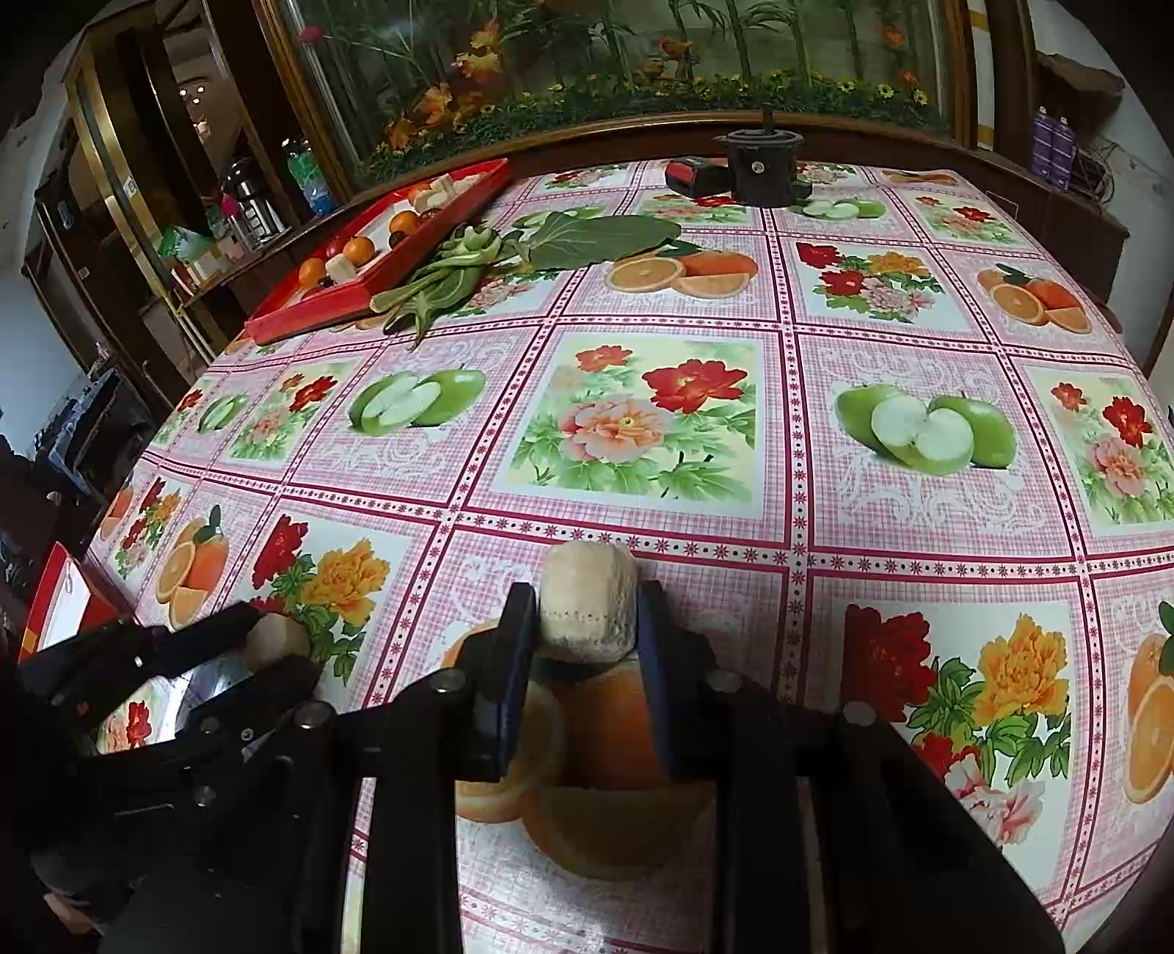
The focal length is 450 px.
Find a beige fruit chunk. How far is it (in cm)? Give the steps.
Position in the image: (588, 581)
Edge pixels: (585, 661), (590, 542)
Span in the image = √((590 − 585)² + (661 − 542)²) = 119 px
Actual span ≈ 3.1 cm
Depth = focal length × actual span / span in the image = 450 × 3.1 / 119 = 11.7 cm
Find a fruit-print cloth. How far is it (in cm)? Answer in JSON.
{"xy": [670, 425], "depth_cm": 16.5}
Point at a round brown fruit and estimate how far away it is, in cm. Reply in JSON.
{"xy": [312, 273], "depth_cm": 37.9}
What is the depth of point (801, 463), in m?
0.142
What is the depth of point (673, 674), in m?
0.081
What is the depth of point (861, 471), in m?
0.134
